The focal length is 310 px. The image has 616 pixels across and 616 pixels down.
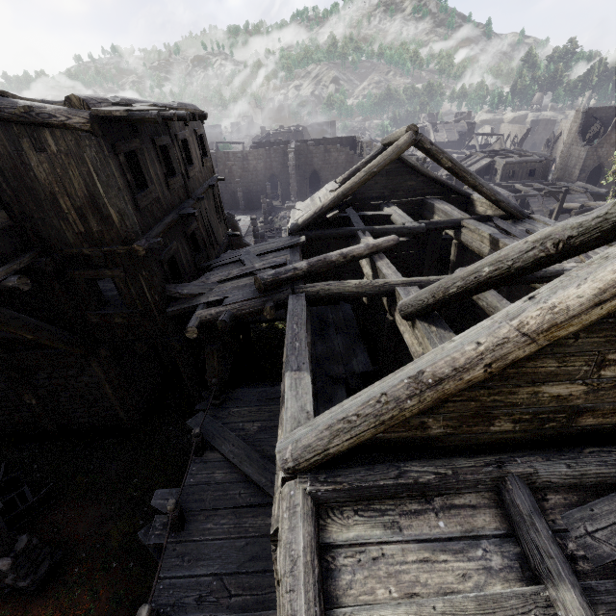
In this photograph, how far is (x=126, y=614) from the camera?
6.21 metres

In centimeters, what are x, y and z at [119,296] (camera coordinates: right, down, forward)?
(-686, -40, 1123)

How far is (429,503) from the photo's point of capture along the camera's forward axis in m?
3.13

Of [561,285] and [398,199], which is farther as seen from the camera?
[398,199]

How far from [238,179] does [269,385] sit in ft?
106

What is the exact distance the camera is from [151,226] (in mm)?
8117

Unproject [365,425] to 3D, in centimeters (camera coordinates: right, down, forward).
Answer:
(55, 114, 298)

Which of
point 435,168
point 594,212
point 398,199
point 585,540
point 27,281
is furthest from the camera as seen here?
point 435,168

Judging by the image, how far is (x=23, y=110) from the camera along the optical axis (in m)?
5.88

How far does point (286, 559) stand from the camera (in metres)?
2.74

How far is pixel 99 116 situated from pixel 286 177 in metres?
34.7

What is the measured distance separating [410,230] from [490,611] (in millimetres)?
10504

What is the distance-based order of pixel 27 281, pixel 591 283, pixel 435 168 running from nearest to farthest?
1. pixel 591 283
2. pixel 27 281
3. pixel 435 168

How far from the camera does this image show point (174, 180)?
989cm

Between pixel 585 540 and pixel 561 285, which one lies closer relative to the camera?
pixel 561 285

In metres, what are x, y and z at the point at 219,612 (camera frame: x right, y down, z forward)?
(-1.35, 4.68, 4.73)

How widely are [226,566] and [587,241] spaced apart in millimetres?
7051

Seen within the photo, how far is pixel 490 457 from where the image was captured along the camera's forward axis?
3311 mm

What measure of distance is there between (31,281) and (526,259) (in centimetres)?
1017

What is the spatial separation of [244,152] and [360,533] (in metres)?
40.9

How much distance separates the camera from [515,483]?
312cm

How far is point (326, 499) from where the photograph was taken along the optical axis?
3105 millimetres

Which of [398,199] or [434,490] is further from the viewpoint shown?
[398,199]
